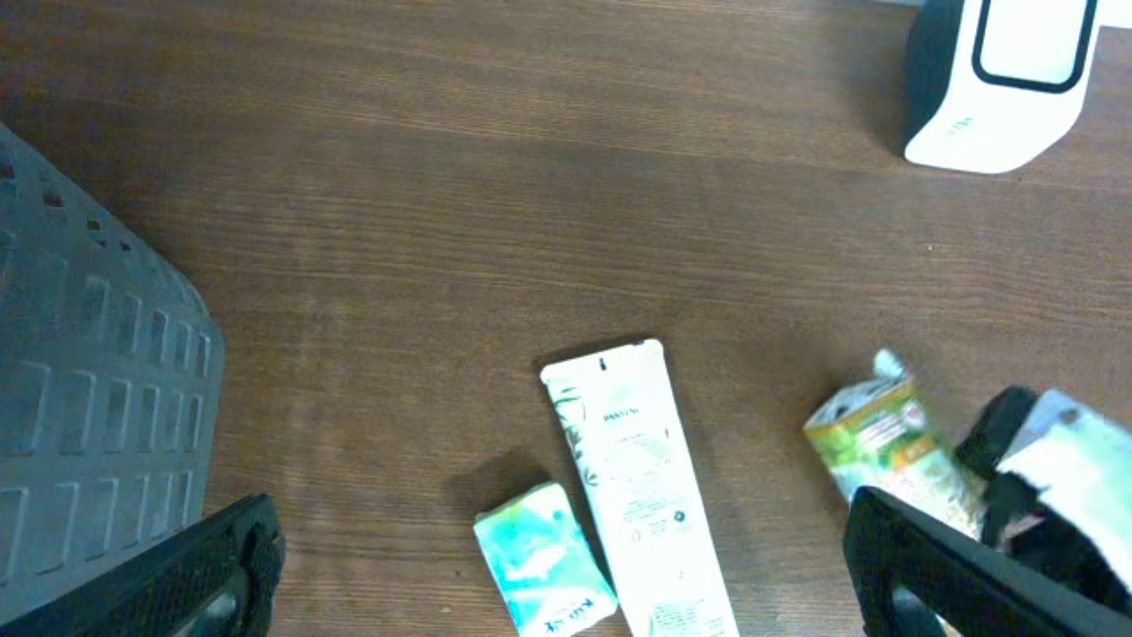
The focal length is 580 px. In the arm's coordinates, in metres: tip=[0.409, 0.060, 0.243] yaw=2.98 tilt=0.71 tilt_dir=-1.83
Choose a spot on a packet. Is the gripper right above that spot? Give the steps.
Packet: pixel (876, 445)
Going straight down, the gripper lands at: (533, 484)
Offset right in the image ≈ 0.187 m
Offset up in the image ≈ 0.021 m
Image right, in the arm's axes = (cos(yaw), sin(yaw)) = (cos(2.98), sin(2.98)) = (-0.987, 0.161)
Image up, in the arm's axes = (-sin(yaw), cos(yaw)) = (-0.161, -0.987)
Move = offset right × image right + offset up × image up = 0.187 × (-0.987, 0.161) + 0.021 × (-0.161, -0.987) = (-0.188, 0.009) m
New position = tip + move = (0.409, 0.060) + (-0.188, 0.009) = (0.221, 0.069) m
Length of the move = √((-0.188)² + 0.009²) = 0.188 m
Lined up (within 0.02 m)? 0.188 ≥ 0.02, so no
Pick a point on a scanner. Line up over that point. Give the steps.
Scanner: pixel (1001, 80)
Going straight down, the gripper lands at: (533, 484)
Offset right in the image ≈ 0.288 m
Offset up in the image ≈ 0.246 m
Image right, in the arm's axes = (cos(yaw), sin(yaw)) = (cos(2.98), sin(2.98)) = (-0.987, 0.161)
Image up, in the arm's axes = (-sin(yaw), cos(yaw)) = (-0.161, -0.987)
Move = offset right × image right + offset up × image up = 0.288 × (-0.987, 0.161) + 0.246 × (-0.161, -0.987) = (-0.324, -0.196) m
New position = tip + move = (0.409, 0.060) + (-0.324, -0.196) = (0.085, -0.136) m
Length of the move = √((-0.324)² + (-0.196)²) = 0.379 m
Lined up before moving (within 0.02 m)? 0.379 ≥ 0.02, so no
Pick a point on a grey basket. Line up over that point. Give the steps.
Grey basket: pixel (91, 406)
Going straight down, the gripper lands at: (533, 484)
Offset right in the image ≈ -0.160 m
Offset up in the image ≈ 0.029 m
Image right, in the arm's axes = (cos(yaw), sin(yaw)) = (cos(2.98), sin(2.98)) = (-0.987, 0.161)
Image up, in the arm's axes = (-sin(yaw), cos(yaw)) = (-0.161, -0.987)
Move = offset right × image right + offset up × image up = -0.160 × (-0.987, 0.161) + 0.029 × (-0.161, -0.987) = (0.153, -0.054) m
New position = tip + move = (0.409, 0.060) + (0.153, -0.054) = (0.562, 0.006) m
Length of the move = √(0.153² + (-0.054)²) = 0.162 m
Lined up before moving (within 0.02 m)? 0.162 ≥ 0.02, so no
